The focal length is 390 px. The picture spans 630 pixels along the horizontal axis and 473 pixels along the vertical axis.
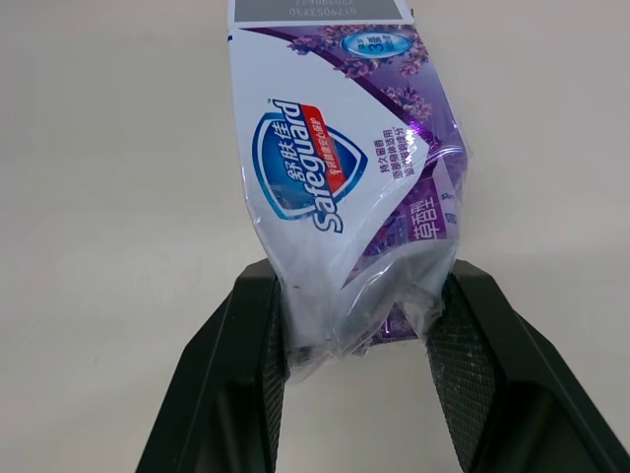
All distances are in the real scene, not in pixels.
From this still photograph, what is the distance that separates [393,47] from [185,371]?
0.327 ft

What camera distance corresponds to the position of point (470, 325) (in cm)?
6.7

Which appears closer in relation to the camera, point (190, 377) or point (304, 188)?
point (190, 377)

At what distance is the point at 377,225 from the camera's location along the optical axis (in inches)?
3.15

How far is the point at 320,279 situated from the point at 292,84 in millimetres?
54

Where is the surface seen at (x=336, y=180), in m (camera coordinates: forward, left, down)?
(0.086, -0.004, -0.012)

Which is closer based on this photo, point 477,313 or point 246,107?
point 477,313

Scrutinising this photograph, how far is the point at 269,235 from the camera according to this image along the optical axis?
0.266 feet

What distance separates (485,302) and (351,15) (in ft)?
0.314

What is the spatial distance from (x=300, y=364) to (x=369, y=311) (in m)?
0.019

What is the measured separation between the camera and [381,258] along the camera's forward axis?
3.04 inches

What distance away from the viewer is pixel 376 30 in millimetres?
114

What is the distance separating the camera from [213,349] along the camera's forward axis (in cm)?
6.3

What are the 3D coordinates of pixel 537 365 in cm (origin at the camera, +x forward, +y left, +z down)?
(6.1, -3.5, 2.1)

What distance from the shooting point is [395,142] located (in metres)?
0.091

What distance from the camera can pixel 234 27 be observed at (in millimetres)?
111

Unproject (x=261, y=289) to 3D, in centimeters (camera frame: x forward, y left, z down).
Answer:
(7.4, 1.1, 1.0)

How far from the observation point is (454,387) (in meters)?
0.076

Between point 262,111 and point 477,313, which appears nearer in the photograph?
point 477,313
